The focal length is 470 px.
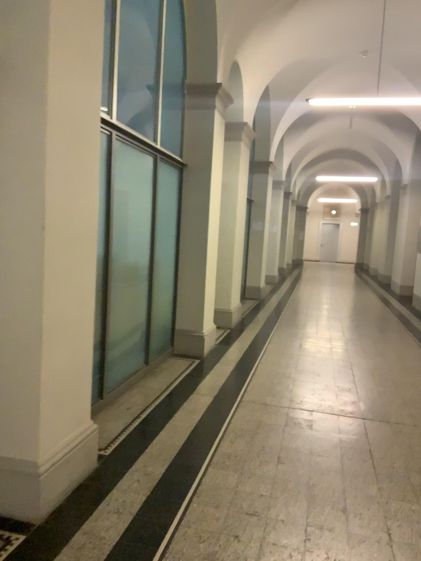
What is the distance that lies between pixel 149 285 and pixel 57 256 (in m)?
2.30

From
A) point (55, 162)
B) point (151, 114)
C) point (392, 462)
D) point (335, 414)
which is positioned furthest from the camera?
point (151, 114)

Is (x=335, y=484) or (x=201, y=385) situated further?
(x=201, y=385)

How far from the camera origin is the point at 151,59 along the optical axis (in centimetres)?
418

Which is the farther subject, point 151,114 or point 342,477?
point 151,114

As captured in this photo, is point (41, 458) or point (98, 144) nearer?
point (41, 458)

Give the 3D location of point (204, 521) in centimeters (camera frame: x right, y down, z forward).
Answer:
(-3, 123, 233)

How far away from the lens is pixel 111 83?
342cm

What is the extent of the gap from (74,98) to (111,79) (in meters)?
1.21

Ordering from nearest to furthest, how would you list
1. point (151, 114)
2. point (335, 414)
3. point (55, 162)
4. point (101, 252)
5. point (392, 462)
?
point (55, 162)
point (392, 462)
point (101, 252)
point (335, 414)
point (151, 114)

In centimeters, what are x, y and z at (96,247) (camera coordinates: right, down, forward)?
(-81, -19, 335)

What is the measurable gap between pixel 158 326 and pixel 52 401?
2591mm

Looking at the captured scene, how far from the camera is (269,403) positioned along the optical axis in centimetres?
397

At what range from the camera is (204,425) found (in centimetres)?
346

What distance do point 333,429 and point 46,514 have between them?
2111mm

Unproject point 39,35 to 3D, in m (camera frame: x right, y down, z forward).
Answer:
(-0.77, -1.08, 2.13)

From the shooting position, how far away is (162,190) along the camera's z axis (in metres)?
4.56

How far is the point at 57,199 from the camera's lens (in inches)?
88.8

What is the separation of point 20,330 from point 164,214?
8.45 feet

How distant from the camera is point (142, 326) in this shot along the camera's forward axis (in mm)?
4492

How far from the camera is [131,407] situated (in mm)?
3689

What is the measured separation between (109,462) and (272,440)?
1.12 metres

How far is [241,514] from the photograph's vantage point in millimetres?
2408
